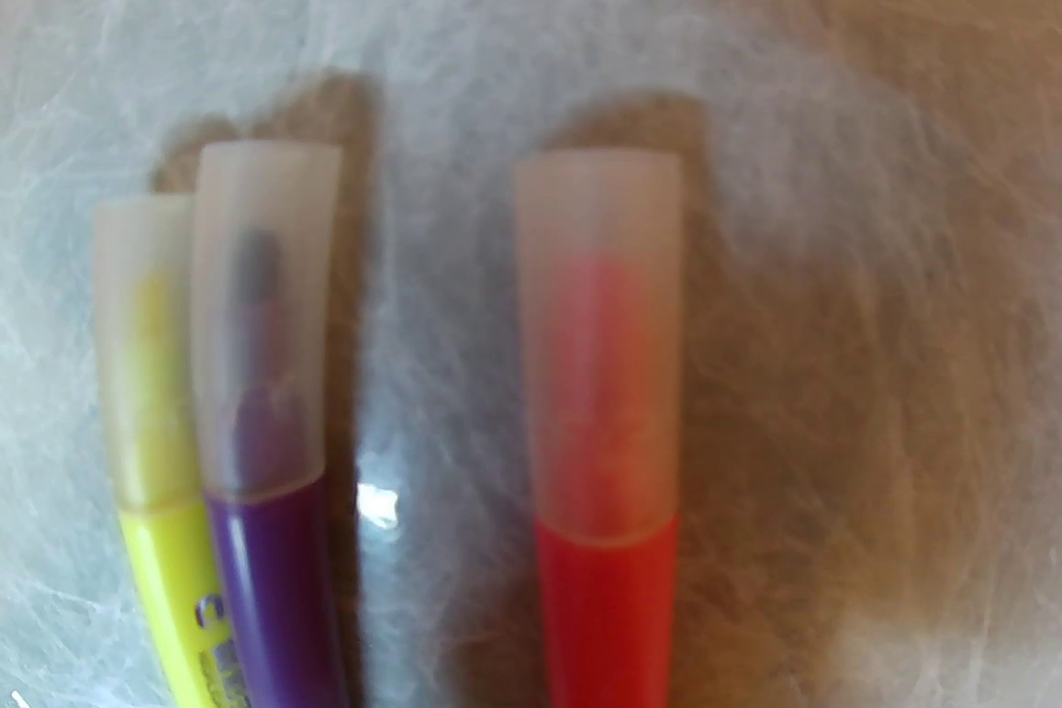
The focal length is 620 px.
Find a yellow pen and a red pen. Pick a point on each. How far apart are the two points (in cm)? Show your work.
Yellow pen: at (140, 234), depth ≈ 5.0 cm
Red pen: at (598, 215), depth ≈ 5.1 cm
Offset in the image plane ≈ 5.0 cm
Depth offset = 5.1 − 5.0 = 0.1 cm
Straight-line distance = √(offset in the image plane² + depth offset²) = √(5.0² + 0.1²) = 5.0 cm
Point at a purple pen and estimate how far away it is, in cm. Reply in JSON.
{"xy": [262, 195], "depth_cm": 5.1}
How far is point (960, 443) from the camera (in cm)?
7.0
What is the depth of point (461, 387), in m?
0.066
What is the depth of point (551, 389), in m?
0.058
